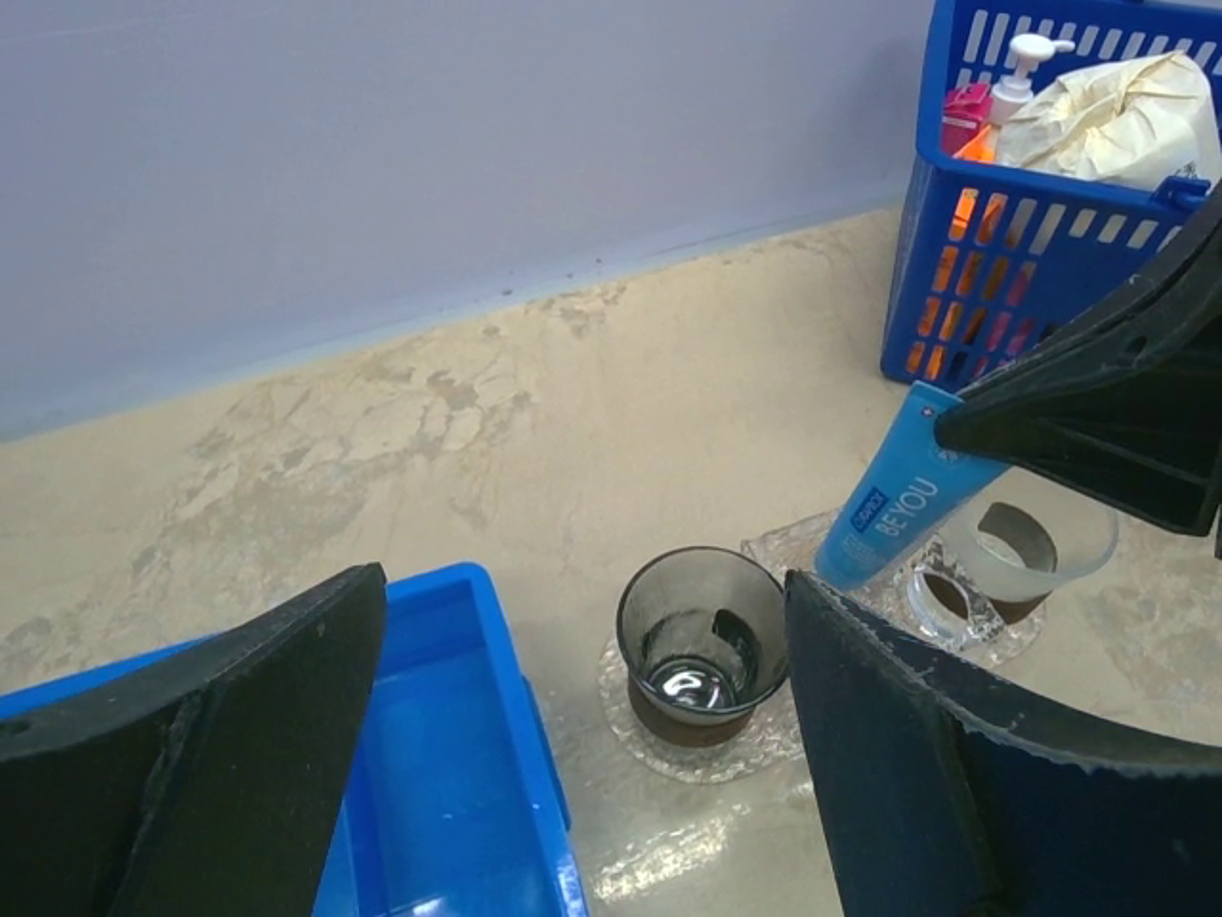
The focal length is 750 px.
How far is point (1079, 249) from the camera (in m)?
0.439
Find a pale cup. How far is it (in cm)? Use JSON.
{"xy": [1032, 545], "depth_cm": 42.4}
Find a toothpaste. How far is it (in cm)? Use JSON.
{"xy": [896, 512], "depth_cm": 28.0}
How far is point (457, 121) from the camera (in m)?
0.540
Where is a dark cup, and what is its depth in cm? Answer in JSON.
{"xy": [705, 640], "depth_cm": 40.1}
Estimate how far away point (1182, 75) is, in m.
0.411
